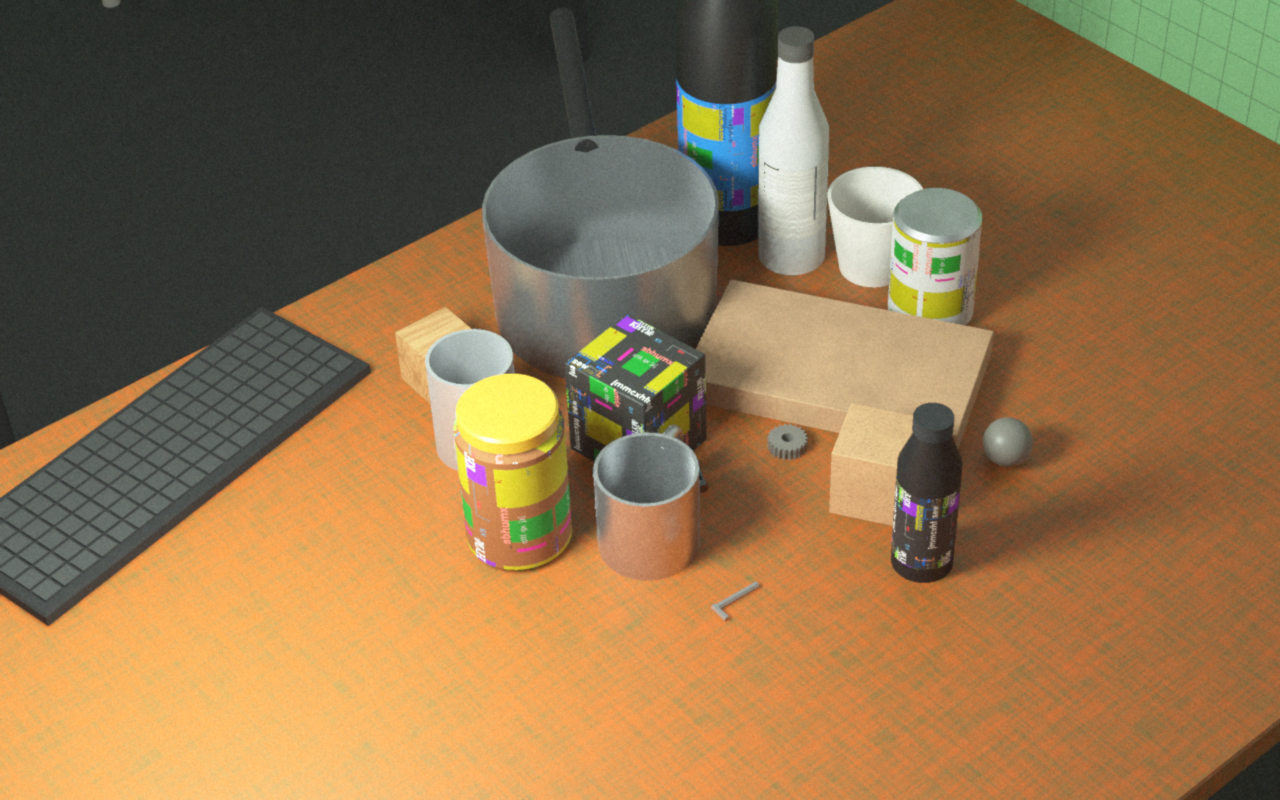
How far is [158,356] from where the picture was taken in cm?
285.9

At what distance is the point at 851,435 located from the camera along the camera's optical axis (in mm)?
1693

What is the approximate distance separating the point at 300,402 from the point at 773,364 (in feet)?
1.296

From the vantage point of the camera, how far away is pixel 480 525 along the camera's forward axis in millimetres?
1660

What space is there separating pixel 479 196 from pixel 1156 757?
1753 millimetres

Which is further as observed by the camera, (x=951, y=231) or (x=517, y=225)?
(x=517, y=225)

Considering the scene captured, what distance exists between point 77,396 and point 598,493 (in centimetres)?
135.4

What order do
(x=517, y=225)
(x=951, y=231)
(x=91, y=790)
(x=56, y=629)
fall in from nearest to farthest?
(x=91, y=790), (x=56, y=629), (x=951, y=231), (x=517, y=225)

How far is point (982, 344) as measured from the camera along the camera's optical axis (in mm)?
1827

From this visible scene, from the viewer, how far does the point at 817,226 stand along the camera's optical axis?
191.7cm

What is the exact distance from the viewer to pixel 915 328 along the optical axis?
72.62 inches

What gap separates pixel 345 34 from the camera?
3416 millimetres

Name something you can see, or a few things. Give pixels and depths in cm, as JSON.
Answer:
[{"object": "gear", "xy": [787, 442], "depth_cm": 176.9}, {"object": "hex key", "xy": [731, 599], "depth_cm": 165.3}]

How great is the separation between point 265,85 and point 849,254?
163.8 cm

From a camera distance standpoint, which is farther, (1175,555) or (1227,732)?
(1175,555)

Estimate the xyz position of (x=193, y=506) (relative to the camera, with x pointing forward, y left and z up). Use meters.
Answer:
(1.740, 0.357, -0.085)

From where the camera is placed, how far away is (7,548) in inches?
66.94

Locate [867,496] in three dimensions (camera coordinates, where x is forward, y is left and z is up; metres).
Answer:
(1.697, -0.177, -0.075)
